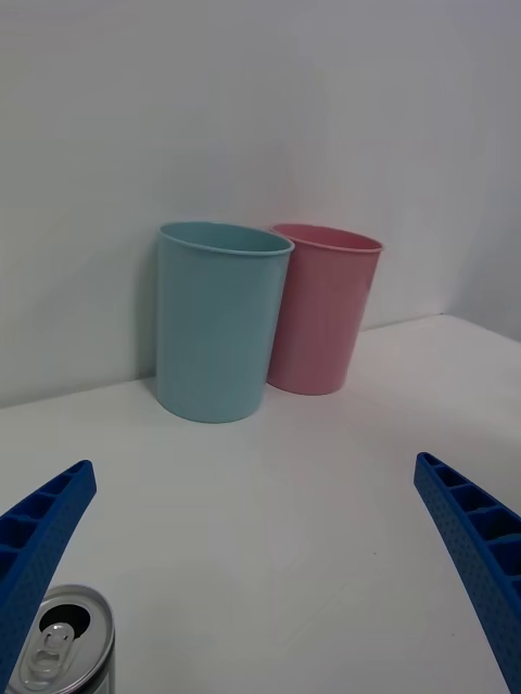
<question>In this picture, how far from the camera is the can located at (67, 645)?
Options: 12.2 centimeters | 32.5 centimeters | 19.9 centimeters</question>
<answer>19.9 centimeters</answer>
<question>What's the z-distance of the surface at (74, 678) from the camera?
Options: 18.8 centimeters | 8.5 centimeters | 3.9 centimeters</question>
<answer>18.8 centimeters</answer>
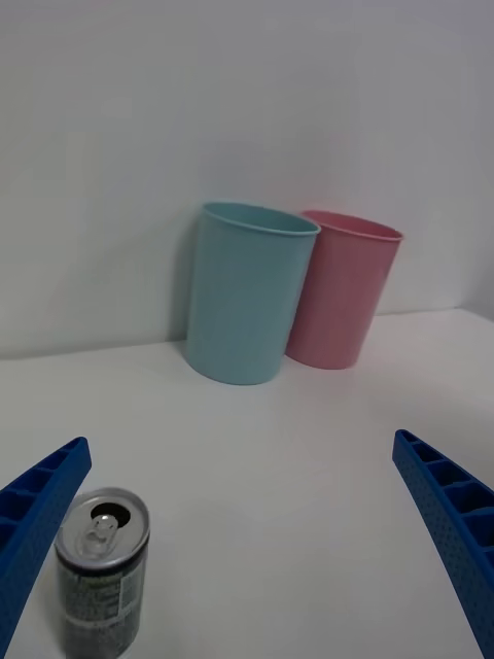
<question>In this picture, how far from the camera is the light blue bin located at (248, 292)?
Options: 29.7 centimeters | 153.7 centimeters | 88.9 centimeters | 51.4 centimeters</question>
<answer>51.4 centimeters</answer>
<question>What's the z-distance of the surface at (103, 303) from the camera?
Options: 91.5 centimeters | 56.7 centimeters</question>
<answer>56.7 centimeters</answer>
